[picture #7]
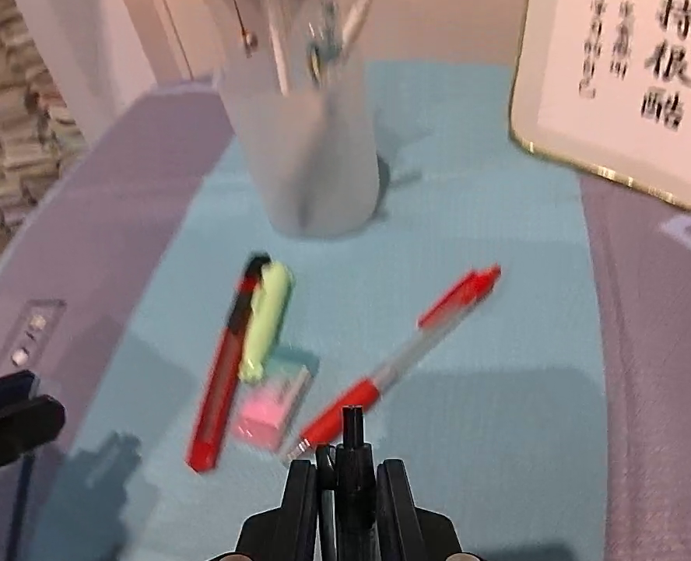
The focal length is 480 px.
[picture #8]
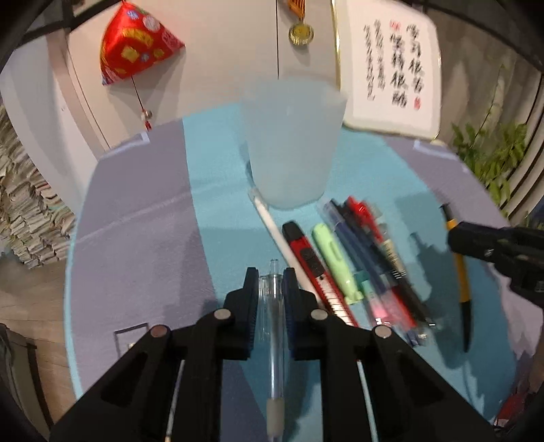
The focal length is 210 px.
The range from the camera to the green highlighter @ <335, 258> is 145 mm.
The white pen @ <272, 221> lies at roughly 175 mm from the camera.
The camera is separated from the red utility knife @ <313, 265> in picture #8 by 145 mm.
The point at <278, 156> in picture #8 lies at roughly 138 mm from the camera.
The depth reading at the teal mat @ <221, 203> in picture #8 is 189 mm.
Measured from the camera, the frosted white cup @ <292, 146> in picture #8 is 129 mm away.
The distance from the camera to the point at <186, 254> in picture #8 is 160 mm.
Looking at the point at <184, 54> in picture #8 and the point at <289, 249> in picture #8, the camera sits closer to the point at <289, 249> in picture #8.
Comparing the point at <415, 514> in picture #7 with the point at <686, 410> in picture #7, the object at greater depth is the point at <686, 410> in picture #7.
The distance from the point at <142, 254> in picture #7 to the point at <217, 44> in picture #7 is 522 mm.
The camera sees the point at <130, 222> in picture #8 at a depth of 179 mm.
